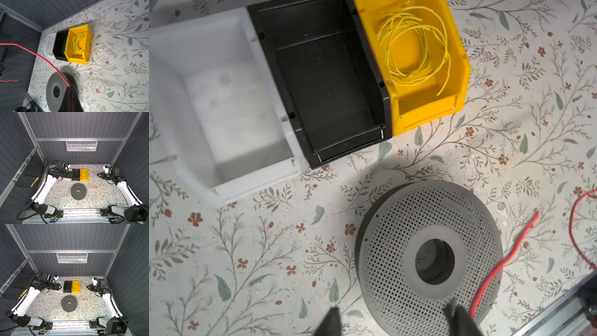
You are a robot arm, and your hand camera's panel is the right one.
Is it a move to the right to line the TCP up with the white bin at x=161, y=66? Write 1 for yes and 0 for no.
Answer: 0
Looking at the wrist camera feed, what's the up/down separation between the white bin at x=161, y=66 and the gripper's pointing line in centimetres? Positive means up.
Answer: 6.3
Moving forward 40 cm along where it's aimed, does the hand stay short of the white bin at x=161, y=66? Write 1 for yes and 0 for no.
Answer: 0
